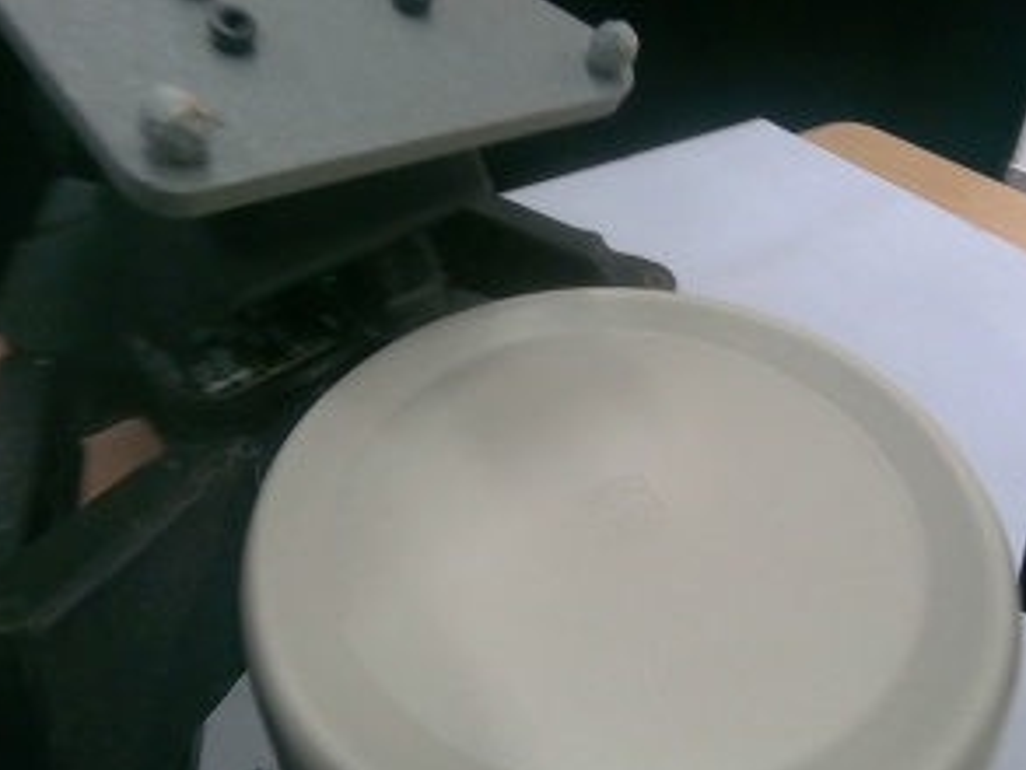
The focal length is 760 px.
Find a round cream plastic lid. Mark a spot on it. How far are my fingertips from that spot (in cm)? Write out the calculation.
Where the fingertips would meet: pixel (633, 460), depth ≈ 11.2 cm
Round cream plastic lid: pixel (632, 600), depth ≈ 7.2 cm
Forward = object depth - fingertip depth = 7.2 - 11.2 = -4.0 cm
Right of the fingertips ≈ -0.3 cm
Down from the fingertips ≈ 1.1 cm
Straight-line distance = sqrt(forward^2 + right^2 + down^2) = sqrt((-4.0)^2 + (-0.3)^2 + 1.1^2) = 4.2 cm
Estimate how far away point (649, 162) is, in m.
0.54
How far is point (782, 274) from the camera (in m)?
0.43
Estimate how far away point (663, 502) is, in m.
0.08
